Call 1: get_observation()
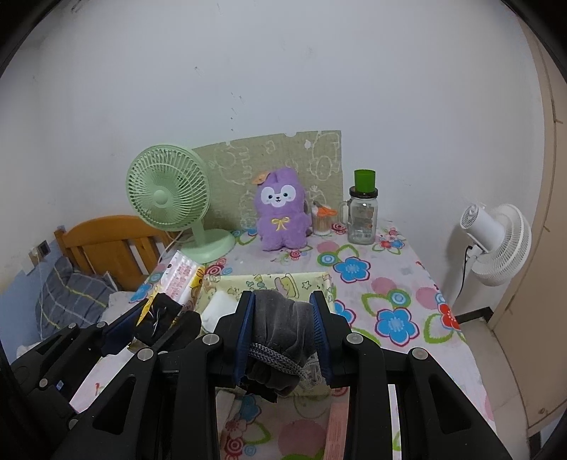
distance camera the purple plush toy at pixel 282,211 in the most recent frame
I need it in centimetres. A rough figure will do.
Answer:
54
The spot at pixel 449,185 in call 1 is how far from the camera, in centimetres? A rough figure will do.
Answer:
56
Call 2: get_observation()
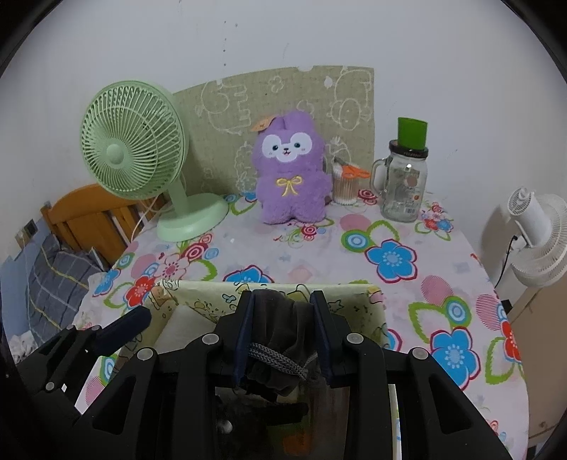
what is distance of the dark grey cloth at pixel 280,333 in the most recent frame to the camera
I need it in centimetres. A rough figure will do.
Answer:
11
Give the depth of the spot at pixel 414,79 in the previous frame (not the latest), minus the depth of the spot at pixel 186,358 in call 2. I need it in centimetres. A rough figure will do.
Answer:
35
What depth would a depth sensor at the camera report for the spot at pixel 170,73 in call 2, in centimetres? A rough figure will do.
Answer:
34
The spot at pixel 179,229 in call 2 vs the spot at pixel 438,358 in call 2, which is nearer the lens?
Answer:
spot at pixel 438,358 in call 2
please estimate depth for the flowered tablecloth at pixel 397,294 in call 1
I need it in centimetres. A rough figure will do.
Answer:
37
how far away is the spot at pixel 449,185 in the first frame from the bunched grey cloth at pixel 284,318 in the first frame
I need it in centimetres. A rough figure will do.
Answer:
76
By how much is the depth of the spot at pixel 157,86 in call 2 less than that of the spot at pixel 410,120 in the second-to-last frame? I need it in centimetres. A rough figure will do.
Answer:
28
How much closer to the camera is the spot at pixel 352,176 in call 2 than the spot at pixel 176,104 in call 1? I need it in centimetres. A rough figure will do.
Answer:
15
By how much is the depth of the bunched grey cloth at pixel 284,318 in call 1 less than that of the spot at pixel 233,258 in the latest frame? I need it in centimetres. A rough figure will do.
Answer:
24
